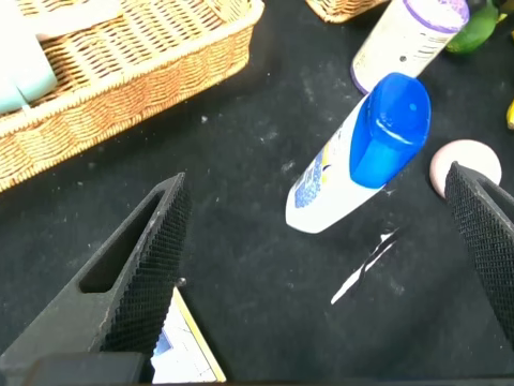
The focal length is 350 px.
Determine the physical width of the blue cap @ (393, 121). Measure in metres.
0.035 m.
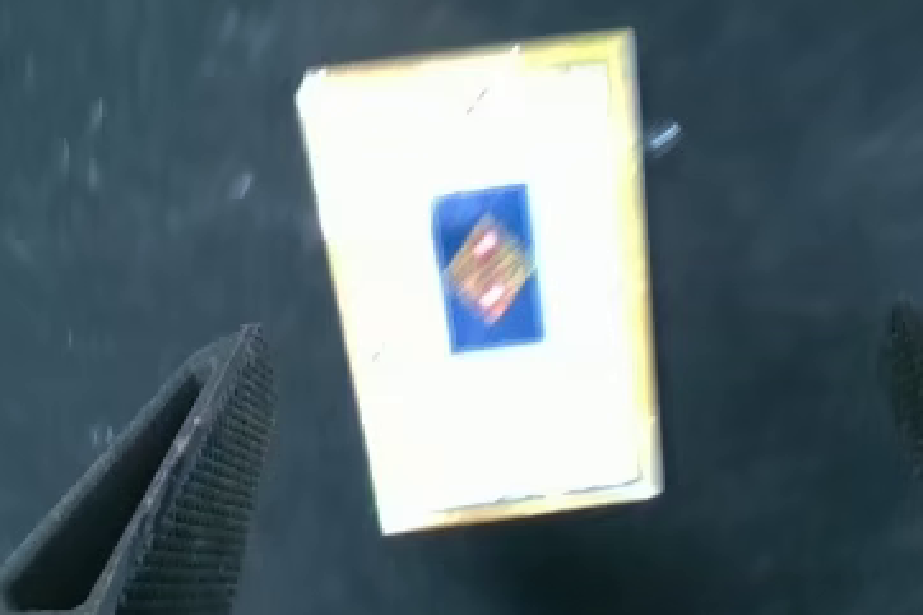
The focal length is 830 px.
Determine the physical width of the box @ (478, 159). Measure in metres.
0.063 m.
